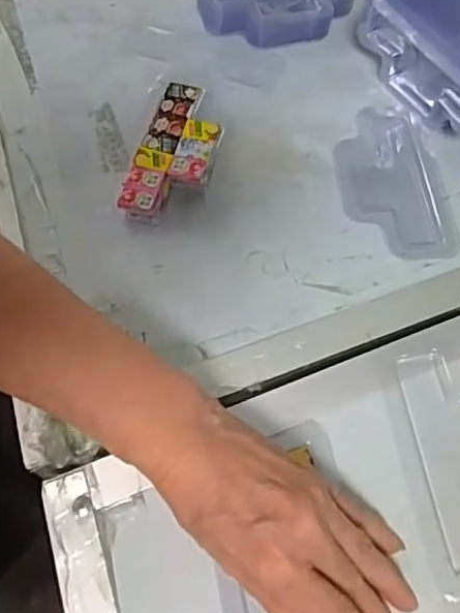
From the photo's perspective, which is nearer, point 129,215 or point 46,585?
point 129,215

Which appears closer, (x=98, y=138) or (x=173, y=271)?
(x=173, y=271)

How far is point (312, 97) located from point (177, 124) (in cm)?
12.3

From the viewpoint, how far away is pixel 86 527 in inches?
13.46

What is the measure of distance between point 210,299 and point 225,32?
254 millimetres

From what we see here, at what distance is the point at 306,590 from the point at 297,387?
119mm

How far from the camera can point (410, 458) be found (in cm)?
36.2

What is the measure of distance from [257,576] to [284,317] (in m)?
0.161

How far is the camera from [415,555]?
1.117 ft

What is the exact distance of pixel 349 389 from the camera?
373 mm

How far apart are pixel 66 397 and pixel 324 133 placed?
28.1cm

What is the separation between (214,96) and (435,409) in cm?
28.8

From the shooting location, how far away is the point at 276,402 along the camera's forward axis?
1.213ft

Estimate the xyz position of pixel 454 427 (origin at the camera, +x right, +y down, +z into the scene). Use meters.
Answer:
(0.136, 0.071, 0.365)

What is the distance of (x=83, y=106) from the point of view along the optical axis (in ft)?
1.523

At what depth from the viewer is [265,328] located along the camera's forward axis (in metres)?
0.391

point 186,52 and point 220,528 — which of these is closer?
point 220,528

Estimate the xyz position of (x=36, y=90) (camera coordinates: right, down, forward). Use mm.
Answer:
(-161, -180, 472)

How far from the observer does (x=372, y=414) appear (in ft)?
1.210

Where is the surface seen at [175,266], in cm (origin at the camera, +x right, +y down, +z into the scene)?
(-3.8, -2.9, 40.9)

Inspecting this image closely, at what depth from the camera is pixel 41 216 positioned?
42.3 centimetres

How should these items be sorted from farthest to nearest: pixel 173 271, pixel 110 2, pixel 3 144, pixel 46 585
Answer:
pixel 46 585 > pixel 110 2 > pixel 3 144 > pixel 173 271

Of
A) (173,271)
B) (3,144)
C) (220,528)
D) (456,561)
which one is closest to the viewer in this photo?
(220,528)
